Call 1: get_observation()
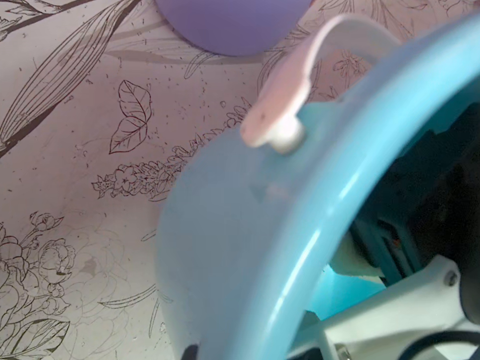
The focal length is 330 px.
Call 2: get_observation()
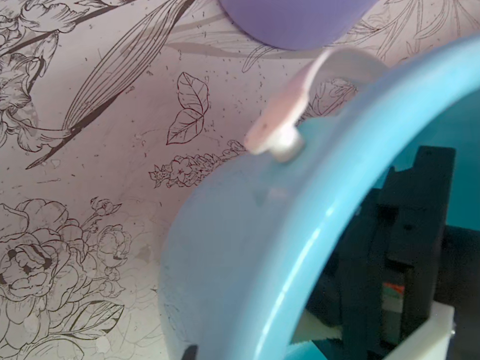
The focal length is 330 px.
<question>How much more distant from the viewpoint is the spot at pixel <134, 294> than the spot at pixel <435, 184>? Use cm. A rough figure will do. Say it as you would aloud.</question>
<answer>fifteen centimetres</answer>
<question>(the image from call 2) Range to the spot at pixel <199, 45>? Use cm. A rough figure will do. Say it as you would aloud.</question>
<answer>thirty-one centimetres</answer>
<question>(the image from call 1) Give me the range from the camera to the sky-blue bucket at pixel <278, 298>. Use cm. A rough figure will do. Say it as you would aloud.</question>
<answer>six centimetres</answer>
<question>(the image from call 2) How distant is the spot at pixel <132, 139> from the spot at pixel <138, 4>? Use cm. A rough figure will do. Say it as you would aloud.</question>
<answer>twelve centimetres</answer>
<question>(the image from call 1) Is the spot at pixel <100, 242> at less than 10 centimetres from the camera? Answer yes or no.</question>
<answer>no</answer>
